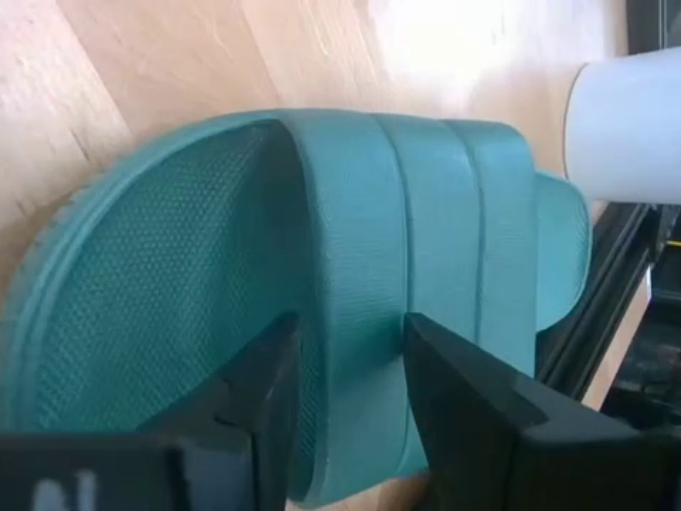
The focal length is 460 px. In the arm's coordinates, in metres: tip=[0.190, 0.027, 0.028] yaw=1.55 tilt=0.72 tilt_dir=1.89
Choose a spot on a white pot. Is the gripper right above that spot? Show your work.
White pot: pixel (646, 97)
Where the gripper would land: (365, 330)
Error right in the image ≈ 0.250 m
Error up in the image ≈ 0.087 m
Image right, in the arm's axes = (cos(yaw), sin(yaw)) = (cos(1.55), sin(1.55)) = (0.021, 1.000)
Image up, in the arm's axes = (-sin(yaw), cos(yaw)) = (-1.000, 0.021)
Move = error right × image right + error up × image up = 0.250 × (0.021, 1.000) + 0.087 × (-1.000, 0.021) = (-0.082, 0.252) m
New position = tip + move = (0.190, 0.027) + (-0.082, 0.252) = (0.108, 0.279) m
Distance to move = √((-0.082)² + 0.252²) = 0.265 m
Lined up (within 0.02 m)? 0.265 ≥ 0.02, so no
